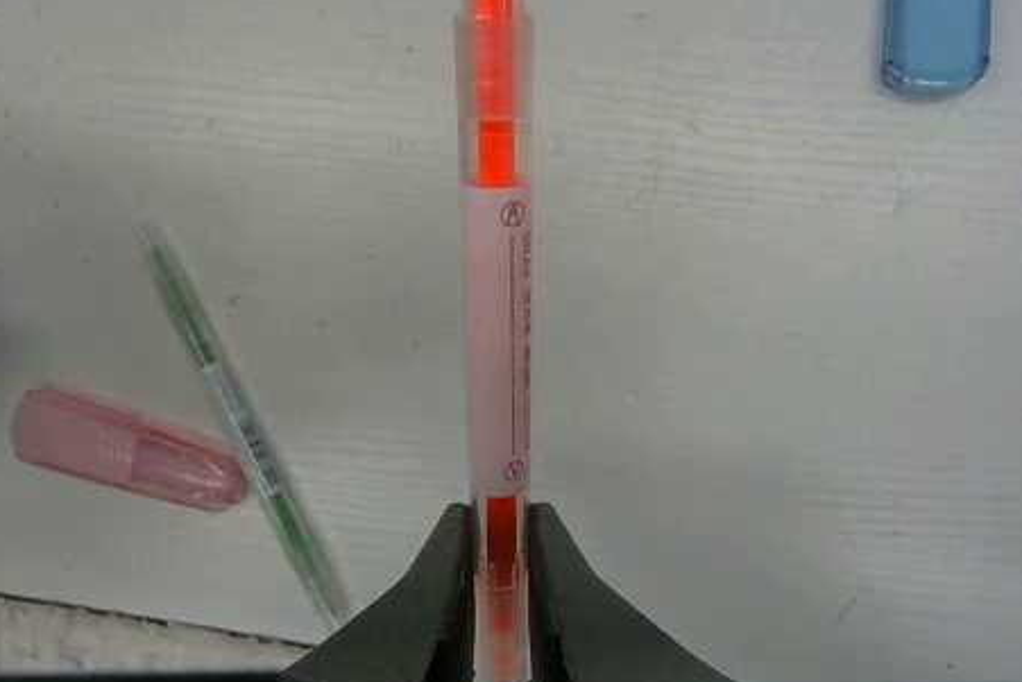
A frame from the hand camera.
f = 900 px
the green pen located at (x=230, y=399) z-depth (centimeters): 30
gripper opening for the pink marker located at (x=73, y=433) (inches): 1
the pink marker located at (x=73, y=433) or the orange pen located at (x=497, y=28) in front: orange pen
